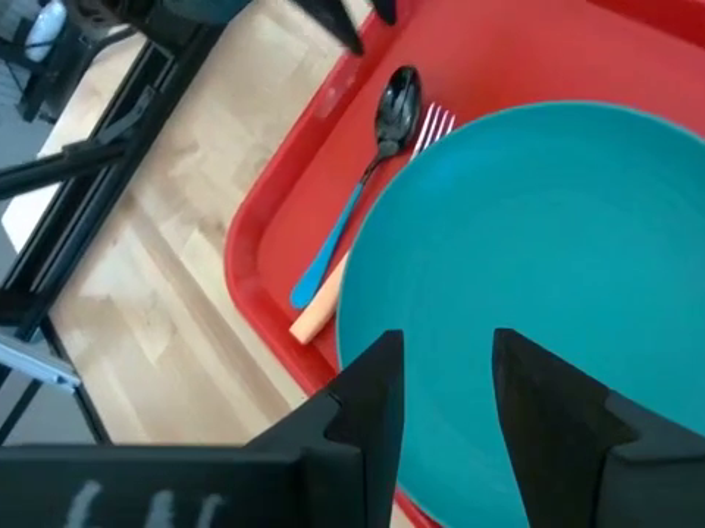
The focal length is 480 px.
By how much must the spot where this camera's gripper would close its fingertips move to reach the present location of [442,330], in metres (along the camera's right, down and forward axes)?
(0.040, 0.026, 0.210)

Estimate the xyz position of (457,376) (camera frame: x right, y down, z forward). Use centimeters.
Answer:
(6.9, 7.4, 30.7)

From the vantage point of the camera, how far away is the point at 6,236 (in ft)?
2.227

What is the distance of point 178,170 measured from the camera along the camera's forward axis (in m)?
0.508

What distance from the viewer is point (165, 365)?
1.556ft

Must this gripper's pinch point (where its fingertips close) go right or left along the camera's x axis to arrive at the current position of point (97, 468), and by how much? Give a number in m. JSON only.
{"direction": "left", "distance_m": 0.041}

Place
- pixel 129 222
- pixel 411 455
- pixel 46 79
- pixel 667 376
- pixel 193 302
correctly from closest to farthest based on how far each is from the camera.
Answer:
pixel 667 376 < pixel 411 455 < pixel 193 302 < pixel 129 222 < pixel 46 79

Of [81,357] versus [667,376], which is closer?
[667,376]

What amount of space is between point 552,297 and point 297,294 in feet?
0.669

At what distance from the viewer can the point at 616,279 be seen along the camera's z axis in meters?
0.264

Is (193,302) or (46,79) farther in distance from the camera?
(46,79)

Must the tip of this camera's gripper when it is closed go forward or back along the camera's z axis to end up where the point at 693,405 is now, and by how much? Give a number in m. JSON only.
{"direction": "forward", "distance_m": 0.121}

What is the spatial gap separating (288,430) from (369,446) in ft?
0.036

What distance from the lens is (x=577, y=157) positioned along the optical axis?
0.908 feet

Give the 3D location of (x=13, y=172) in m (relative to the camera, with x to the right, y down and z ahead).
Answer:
(-0.318, -0.087, 0.481)

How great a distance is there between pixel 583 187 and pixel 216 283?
12.77 inches

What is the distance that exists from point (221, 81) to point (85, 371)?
0.341 m

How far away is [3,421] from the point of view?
1.990ft

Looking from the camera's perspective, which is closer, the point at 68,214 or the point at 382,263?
the point at 382,263

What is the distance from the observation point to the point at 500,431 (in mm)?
286

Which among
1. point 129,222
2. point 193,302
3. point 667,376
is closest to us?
point 667,376

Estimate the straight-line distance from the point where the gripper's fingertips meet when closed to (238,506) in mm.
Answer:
76

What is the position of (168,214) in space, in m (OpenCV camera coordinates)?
(-0.186, -0.050, 0.506)

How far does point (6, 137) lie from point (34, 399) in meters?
2.349

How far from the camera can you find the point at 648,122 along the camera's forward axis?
0.239 metres

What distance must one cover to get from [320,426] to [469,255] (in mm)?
266

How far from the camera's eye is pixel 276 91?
450 mm
